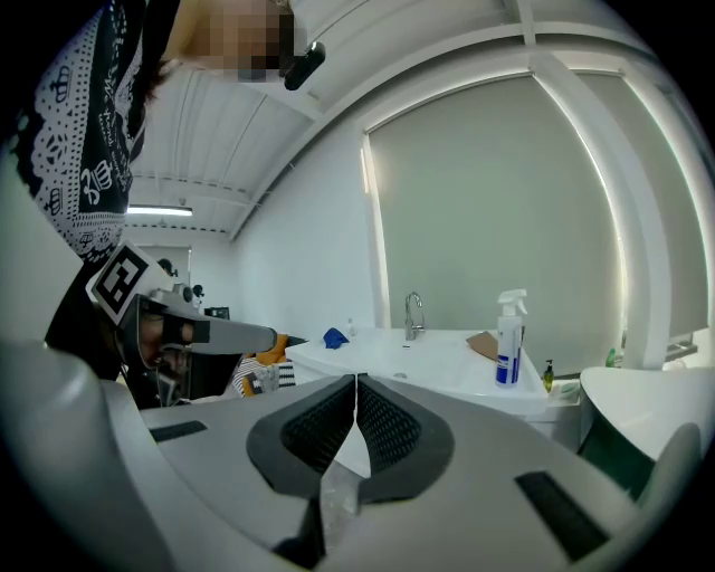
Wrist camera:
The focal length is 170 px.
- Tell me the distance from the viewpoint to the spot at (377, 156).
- 4.0 feet
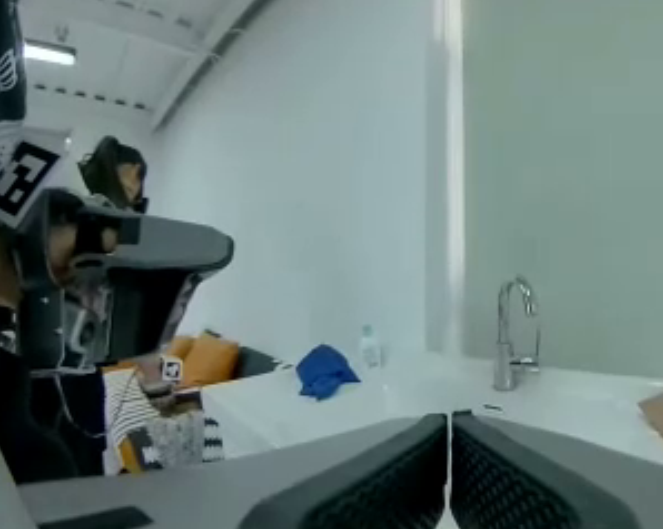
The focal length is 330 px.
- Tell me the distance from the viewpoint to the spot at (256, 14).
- 6.8 feet
